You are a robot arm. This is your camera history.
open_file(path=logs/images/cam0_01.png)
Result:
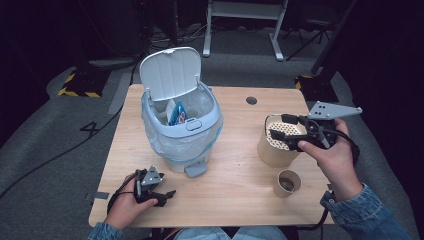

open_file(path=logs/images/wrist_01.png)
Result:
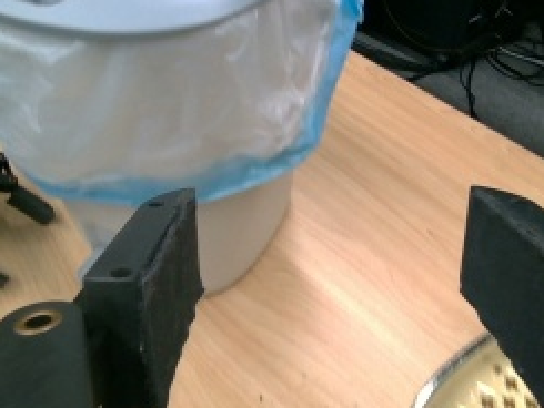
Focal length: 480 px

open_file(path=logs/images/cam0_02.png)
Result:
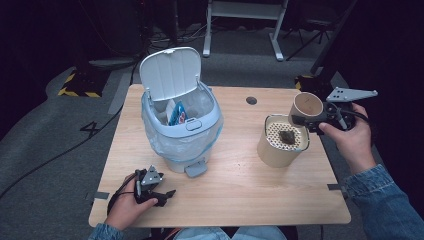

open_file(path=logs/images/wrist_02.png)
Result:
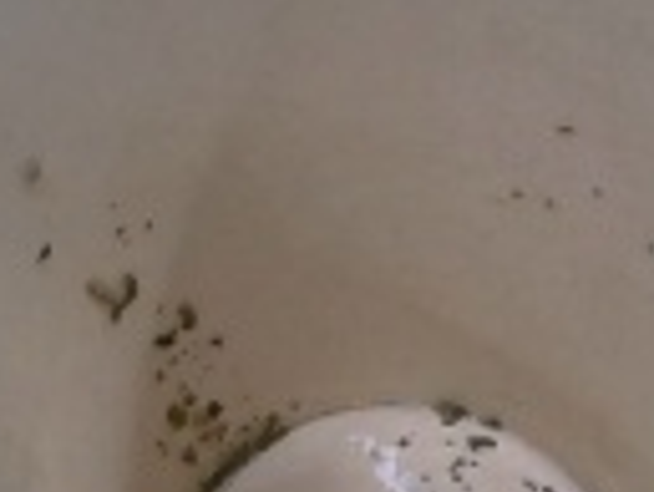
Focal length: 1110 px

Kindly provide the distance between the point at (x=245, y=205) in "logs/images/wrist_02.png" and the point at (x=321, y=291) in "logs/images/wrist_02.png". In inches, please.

0.9 inches

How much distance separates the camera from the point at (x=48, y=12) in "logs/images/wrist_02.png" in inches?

3.8 inches

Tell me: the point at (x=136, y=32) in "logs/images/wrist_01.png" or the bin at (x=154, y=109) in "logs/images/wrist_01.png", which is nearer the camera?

the point at (x=136, y=32) in "logs/images/wrist_01.png"

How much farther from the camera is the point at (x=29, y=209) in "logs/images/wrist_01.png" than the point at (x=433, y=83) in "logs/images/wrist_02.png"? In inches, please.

12.0 inches

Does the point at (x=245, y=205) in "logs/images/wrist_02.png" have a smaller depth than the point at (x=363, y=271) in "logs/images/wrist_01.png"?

yes

